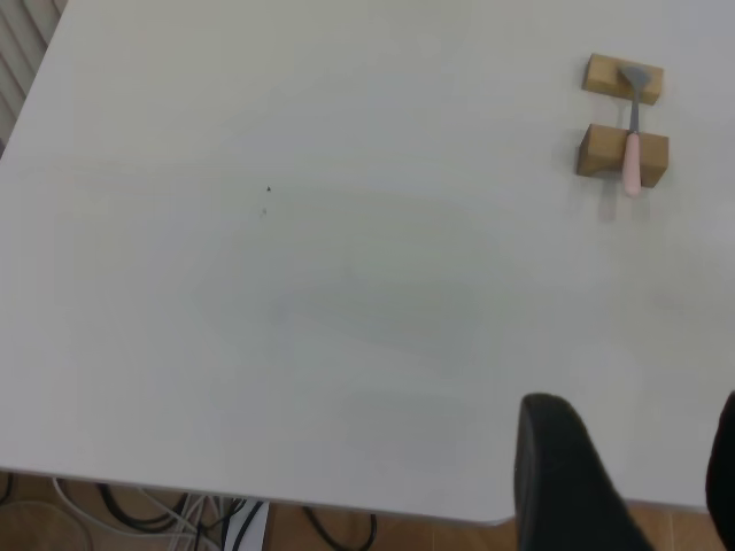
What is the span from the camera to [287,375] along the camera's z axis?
0.483 m

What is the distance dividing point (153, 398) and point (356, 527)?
899 mm

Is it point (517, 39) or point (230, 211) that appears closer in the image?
point (230, 211)

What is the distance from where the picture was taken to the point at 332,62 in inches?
23.98

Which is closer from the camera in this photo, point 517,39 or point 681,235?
point 681,235

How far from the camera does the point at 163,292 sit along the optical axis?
50.9 centimetres

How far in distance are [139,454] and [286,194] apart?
218 mm

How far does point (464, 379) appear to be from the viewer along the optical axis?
48.4 centimetres

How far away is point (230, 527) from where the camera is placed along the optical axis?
130.6cm

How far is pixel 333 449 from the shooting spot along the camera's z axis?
46.1 centimetres

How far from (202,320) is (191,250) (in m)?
0.058

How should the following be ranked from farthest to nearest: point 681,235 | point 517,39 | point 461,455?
point 517,39
point 681,235
point 461,455

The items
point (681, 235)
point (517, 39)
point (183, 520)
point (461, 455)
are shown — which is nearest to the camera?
point (461, 455)

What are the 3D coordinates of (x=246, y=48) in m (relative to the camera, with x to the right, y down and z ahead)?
(-0.112, -0.204, 0.614)

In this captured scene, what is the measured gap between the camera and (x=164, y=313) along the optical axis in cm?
50.1

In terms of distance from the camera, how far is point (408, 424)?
47.0 cm

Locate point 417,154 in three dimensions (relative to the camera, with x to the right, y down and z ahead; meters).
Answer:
(0.034, -0.105, 0.569)

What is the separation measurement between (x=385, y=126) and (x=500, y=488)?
0.299 m

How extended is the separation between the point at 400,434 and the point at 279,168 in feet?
0.763

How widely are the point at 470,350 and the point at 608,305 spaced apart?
0.108 metres

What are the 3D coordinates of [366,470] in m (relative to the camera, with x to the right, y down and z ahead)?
(-0.005, 0.121, 0.456)

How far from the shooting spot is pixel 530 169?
0.564 meters
